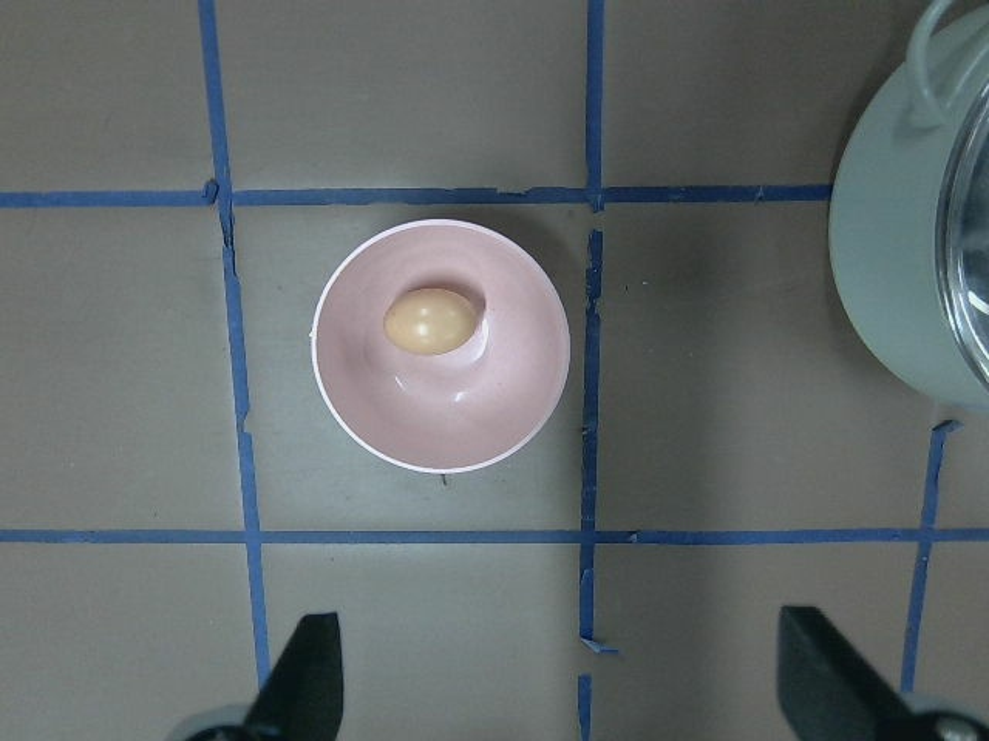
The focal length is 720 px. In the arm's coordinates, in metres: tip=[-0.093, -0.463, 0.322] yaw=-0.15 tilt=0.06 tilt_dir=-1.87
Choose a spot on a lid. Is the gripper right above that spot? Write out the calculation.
Lid: pixel (963, 215)
Where the gripper would land: (525, 384)
Gap right in the picture ≈ 0.210 m
Gap up in the picture ≈ 0.095 m
Picture right, in the arm's axes = (cos(yaw), sin(yaw)) = (cos(-0.15), sin(-0.15)) = (0.989, -0.149)
Picture up, in the arm's axes = (-sin(yaw), cos(yaw)) = (0.149, 0.989)
Move = gap right × picture right + gap up × picture up = 0.210 × (0.989, -0.149) + 0.095 × (0.149, 0.989) = (0.222, 0.063) m
Goal = tip + move = (-0.093, -0.463) + (0.222, 0.063) = (0.129, -0.400) m
Distance to move = √(0.222² + 0.063²) = 0.231 m
Lined up (within 0.02 m)? 0.231 ≥ 0.02, so no
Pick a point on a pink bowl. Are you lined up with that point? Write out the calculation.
Pink bowl: pixel (452, 412)
Where the gripper would land: (525, 384)
Gap right in the picture ≈ -0.048 m
Gap up in the picture ≈ -0.020 m
Picture right, in the arm's axes = (cos(yaw), sin(yaw)) = (cos(-0.15), sin(-0.15)) = (0.989, -0.149)
Picture up, in the arm's axes = (-sin(yaw), cos(yaw)) = (0.149, 0.989)
Move = gap right × picture right + gap up × picture up = -0.048 × (0.989, -0.149) + (-0.020) × (0.149, 0.989) = (-0.050, -0.013) m
Goal = tip + move = (-0.093, -0.463) + (-0.050, -0.013) = (-0.143, -0.476) m
Distance to move = √((-0.050)² + (-0.013)²) = 0.052 m
Lined up (within 0.02 m)? 0.052 ≥ 0.02, so no
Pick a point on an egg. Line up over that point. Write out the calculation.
Egg: pixel (430, 320)
Where the gripper would land: (525, 384)
Gap right in the picture ≈ -0.058 m
Gap up in the picture ≈ 0.043 m
Picture right, in the arm's axes = (cos(yaw), sin(yaw)) = (cos(-0.15), sin(-0.15)) = (0.989, -0.149)
Picture up, in the arm's axes = (-sin(yaw), cos(yaw)) = (0.149, 0.989)
Move = gap right × picture right + gap up × picture up = -0.058 × (0.989, -0.149) + 0.043 × (0.149, 0.989) = (-0.051, 0.051) m
Goal = tip + move = (-0.093, -0.463) + (-0.051, 0.051) = (-0.144, -0.412) m
Distance to move = √((-0.051)² + 0.051²) = 0.072 m
Lined up before the move (within 0.02 m)? 0.072 ≥ 0.02, so no
